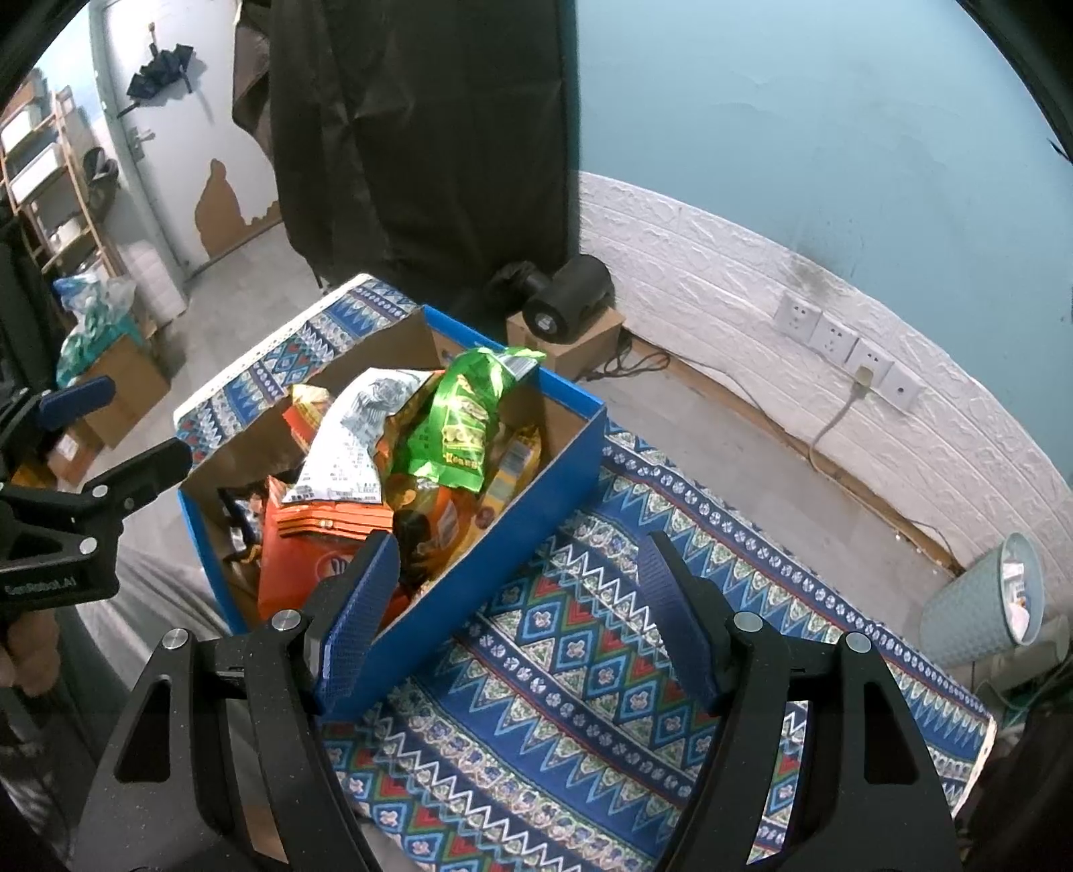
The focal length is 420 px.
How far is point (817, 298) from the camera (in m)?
0.577
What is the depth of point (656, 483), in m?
0.353
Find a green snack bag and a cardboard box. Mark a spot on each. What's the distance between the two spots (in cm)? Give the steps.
Green snack bag: pixel (448, 443), depth ≈ 27.3 cm
Cardboard box: pixel (597, 343), depth ≈ 92.5 cm
Gap across the image ≈ 31.3 cm
Depth gap = 92.5 - 27.3 = 65.2 cm
Total distance = √(gap across the image² + depth gap²) = √(31.3² + 65.2²) = 72.3 cm
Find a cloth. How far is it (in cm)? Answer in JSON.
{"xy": [549, 737], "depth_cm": 24.9}
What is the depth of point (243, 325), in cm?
129.6
